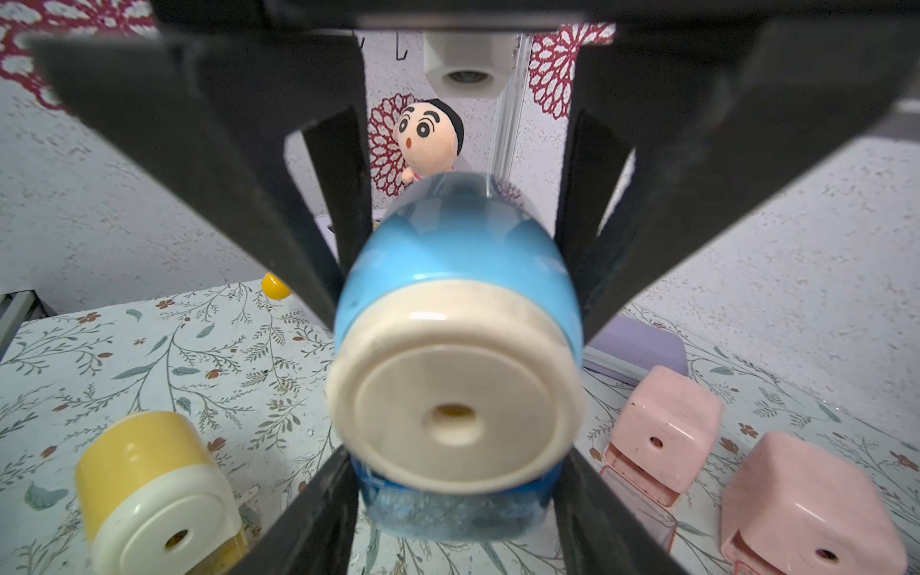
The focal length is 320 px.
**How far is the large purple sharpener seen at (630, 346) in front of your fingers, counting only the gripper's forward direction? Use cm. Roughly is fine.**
23

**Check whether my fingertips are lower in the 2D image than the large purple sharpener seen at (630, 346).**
yes

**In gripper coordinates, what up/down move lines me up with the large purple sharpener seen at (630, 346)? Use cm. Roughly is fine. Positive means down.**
13

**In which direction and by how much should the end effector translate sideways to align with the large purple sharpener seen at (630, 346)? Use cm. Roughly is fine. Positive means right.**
19

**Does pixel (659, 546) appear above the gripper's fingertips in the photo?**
no

